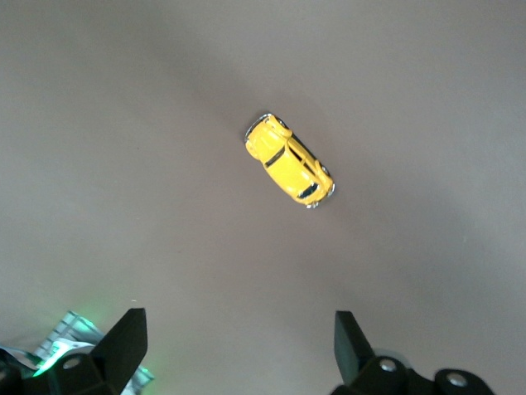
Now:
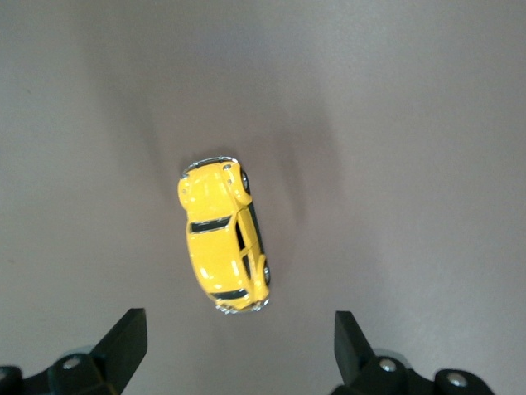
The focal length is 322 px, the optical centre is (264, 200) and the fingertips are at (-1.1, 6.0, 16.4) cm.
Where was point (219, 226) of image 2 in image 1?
[281, 154]
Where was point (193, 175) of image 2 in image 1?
[251, 137]
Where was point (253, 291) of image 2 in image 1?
[322, 183]
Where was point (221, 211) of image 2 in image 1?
[277, 146]
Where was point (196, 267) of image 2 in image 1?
[284, 187]
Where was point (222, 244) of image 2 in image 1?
[289, 164]
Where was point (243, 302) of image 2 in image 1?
[319, 193]
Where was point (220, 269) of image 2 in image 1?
[296, 180]
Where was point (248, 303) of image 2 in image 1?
[322, 193]
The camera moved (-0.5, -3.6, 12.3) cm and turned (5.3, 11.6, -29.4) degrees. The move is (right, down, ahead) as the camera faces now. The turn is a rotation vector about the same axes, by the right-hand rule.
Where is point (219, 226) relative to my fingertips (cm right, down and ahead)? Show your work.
Same point in image 1: (281, 154)
Lens distortion: small
Corrected for the turn = (281, 154) rotated by (-5.3, -11.6, 29.4) degrees = (231, 181)
Shift in y = 181 - 226 = -45 px
Pixels from centre = 181 - 200 = -19 px
Depth = (focal length * move down - pixels from centre * move ahead) / shift = (322 * (-3.6) - (-19) * 12.3) / (-45) = (-1159.2 - (-233.7)) / (-45) = -925.5 / (-45) = 20.6 cm
Right of the camera = (x - centre x) * depth / focal length = (219 - 264) * 20.6 / 322 = -2.9 cm
Down from the camera = (y - centre y) * depth / focal length = (226 - 200) * 20.6 / 322 = 1.7 cm
From the fingertips = (right, down, depth) - fingertips = (-2.9, 1.7, 20.6) - (-1.1, 6.0, 16.4) = (-1.8, -4.3, 4.2) cm
Is that point where the fingertips would close? no
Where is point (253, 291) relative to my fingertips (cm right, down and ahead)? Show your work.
Same point in image 1: (322, 183)
Lens distortion: small
Corrected for the turn = (322, 183) rotated by (-5.3, -11.6, 29.4) degrees = (252, 226)
Shift in y = 226 - 291 = -65 px
Pixels from centre = 226 - 200 = 26 px
Depth = (focal length * move down - pixels from centre * move ahead) / shift = (322 * (-3.6) - 26 * 12.3) / (-65) = (-1159.2 - 319.8) / (-65) = -1479 / (-65) = 22.8 cm
Right of the camera = (x - centre x) * depth / focal length = (253 - 264) * 22.8 / 322 = -0.8 cm
Down from the camera = (y - centre y) * depth / focal length = (291 - 200) * 22.8 / 322 = 6.4 cm
From the fingertips = (right, down, depth) - fingertips = (-0.8, 6.4, 22.8) - (-1.1, 6.0, 16.4) = (0.3, 0.4, 6.4) cm
Is that point where the fingertips would close? no
